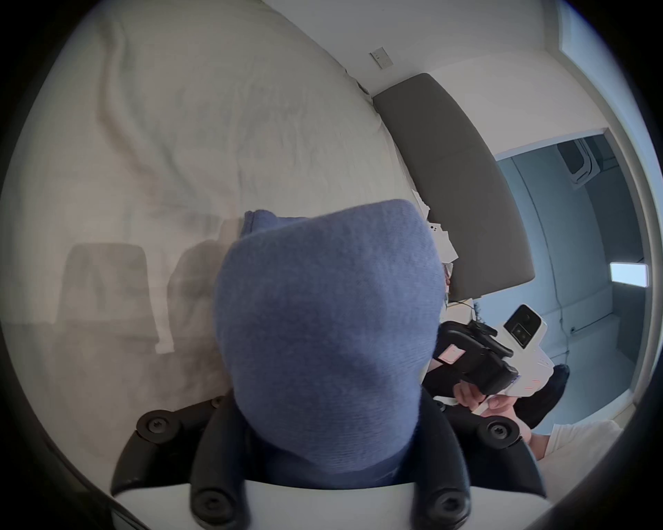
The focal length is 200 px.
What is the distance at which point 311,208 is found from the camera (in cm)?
16.8

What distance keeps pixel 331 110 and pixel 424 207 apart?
77.0cm

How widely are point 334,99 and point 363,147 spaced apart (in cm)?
14.0

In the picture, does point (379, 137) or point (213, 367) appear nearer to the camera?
point (213, 367)

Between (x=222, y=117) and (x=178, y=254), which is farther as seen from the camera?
(x=222, y=117)

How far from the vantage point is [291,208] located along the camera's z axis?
14.8cm

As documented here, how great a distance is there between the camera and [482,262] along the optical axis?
0.78 metres

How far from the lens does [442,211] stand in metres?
0.90

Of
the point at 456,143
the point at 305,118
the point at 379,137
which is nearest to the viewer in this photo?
the point at 305,118

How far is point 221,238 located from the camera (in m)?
0.10

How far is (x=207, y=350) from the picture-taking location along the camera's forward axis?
7.6 cm

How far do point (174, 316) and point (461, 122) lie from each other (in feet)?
4.49

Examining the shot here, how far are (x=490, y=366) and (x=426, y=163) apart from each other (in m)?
1.11

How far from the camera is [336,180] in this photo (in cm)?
22.3

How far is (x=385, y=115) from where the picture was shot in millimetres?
1043

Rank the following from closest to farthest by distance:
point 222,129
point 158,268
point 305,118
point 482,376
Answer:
1. point 158,268
2. point 222,129
3. point 482,376
4. point 305,118

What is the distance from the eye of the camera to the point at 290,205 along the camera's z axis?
0.483ft

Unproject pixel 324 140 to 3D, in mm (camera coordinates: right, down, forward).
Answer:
(-10, -172, 233)

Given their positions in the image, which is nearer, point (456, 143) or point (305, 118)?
point (305, 118)

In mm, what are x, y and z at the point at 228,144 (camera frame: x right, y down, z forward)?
(-73, -85, 109)

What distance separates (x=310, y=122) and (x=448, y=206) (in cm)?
92.0

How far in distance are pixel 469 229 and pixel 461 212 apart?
0.322 ft

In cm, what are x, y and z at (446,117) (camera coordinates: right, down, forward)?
(67.8, -87.8, 81.3)
